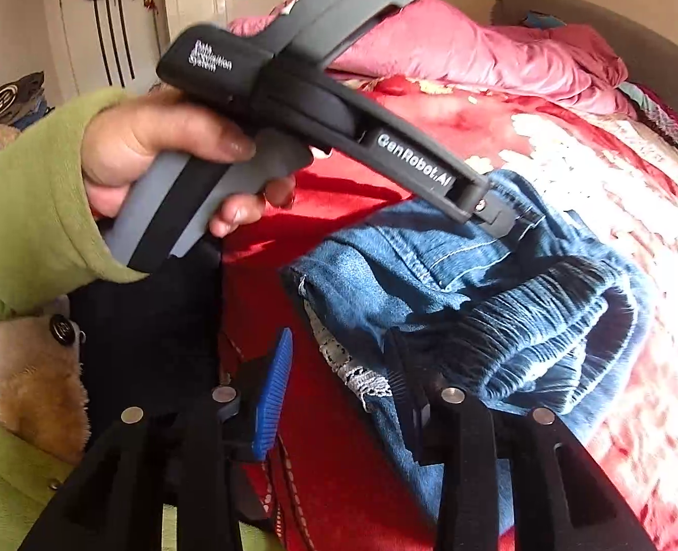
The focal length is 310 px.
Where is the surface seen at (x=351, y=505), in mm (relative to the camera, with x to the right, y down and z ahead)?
(7, 124, 135)

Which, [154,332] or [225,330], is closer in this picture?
[154,332]

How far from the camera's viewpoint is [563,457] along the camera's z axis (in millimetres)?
53

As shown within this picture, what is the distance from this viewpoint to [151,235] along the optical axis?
0.442ft

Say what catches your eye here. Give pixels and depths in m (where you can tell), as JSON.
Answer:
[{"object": "jeans", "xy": [518, 290], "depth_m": 0.129}, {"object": "green sleeve", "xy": [9, 208]}]

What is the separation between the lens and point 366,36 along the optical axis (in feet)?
1.403

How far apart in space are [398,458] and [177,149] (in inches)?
6.40

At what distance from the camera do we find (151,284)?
0.232 meters

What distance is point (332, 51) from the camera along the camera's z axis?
89 mm

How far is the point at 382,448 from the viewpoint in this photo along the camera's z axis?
0.133m

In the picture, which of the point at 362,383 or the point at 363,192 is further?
the point at 363,192

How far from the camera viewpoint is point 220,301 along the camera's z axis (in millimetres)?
262

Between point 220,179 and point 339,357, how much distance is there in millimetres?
103

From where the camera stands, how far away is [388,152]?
9.2cm

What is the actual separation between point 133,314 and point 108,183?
142 millimetres

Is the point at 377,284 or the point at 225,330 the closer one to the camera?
the point at 377,284

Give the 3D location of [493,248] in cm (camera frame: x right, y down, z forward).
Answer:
(8.8, -1.5, 16.1)

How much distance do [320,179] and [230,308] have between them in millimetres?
132
